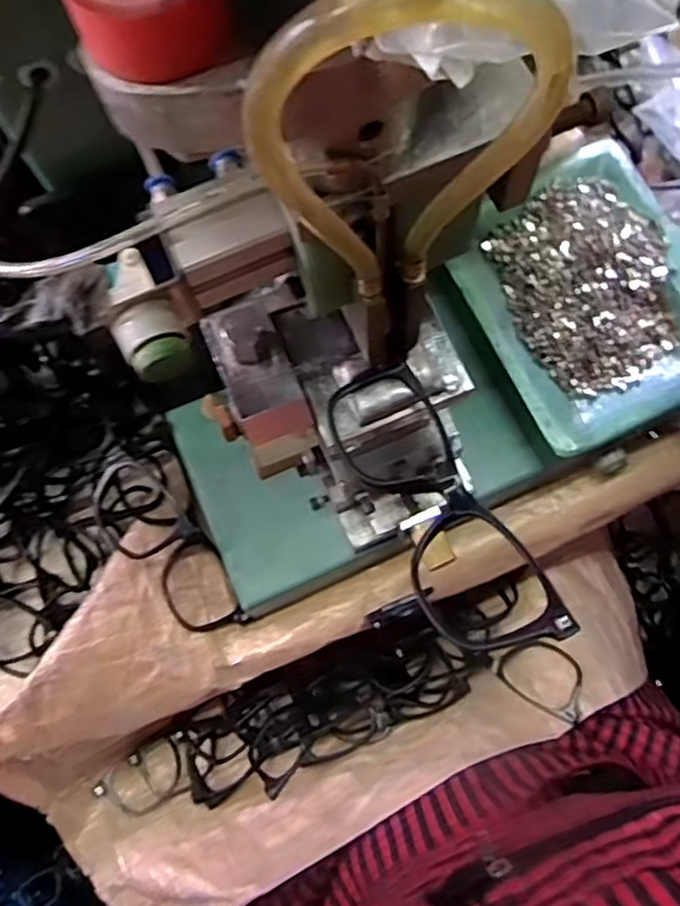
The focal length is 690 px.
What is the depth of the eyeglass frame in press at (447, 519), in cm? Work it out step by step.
Edge pixels: (349, 381), (524, 647)
Real span ≈ 13.0 cm
Span in pixels = √((524 − 349)² + (647 − 381)²) = 318 px
Distance from the camera = focal length × real span ÷ span in pixels = 690 × 13.0 ÷ 318 = 28.2 cm
